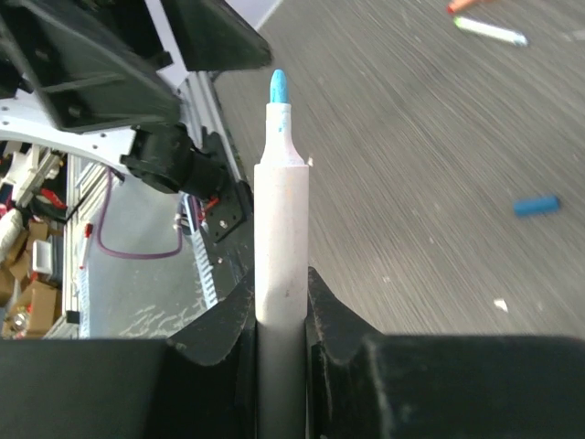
please estimate depth for the surface at [196, 264]
(A) 60 cm
(B) 14 cm
(C) 29 cm
(D) 126 cm
(A)
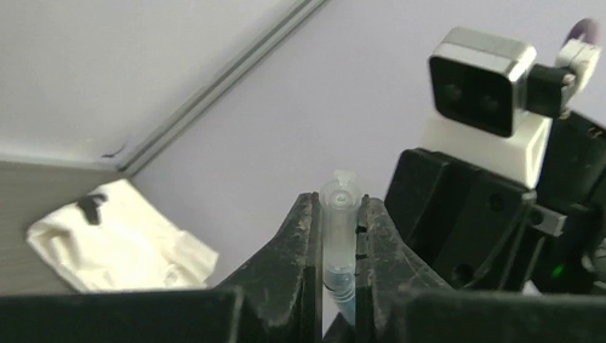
please estimate depth for the surface at [384, 262]
(A) 41 cm
(B) 9 cm
(C) 86 cm
(D) 20 cm
(B)
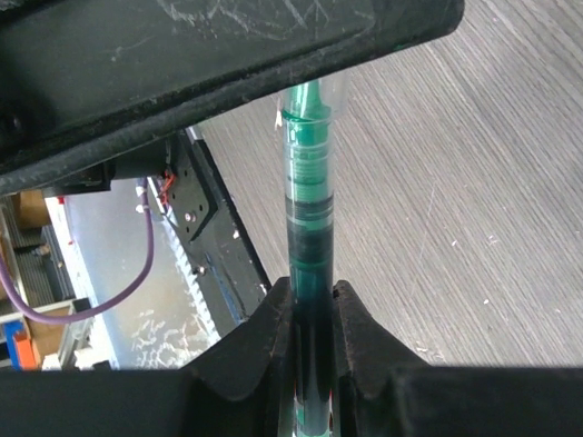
please estimate depth for the surface at [383, 424]
(A) 2 cm
(B) 10 cm
(C) 5 cm
(C)
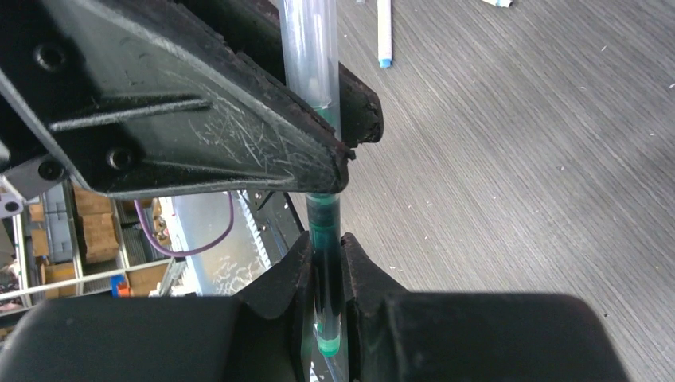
please estimate depth for the surface at [48, 266]
(A) 314 cm
(B) 1032 cm
(C) 694 cm
(D) 466 cm
(A)
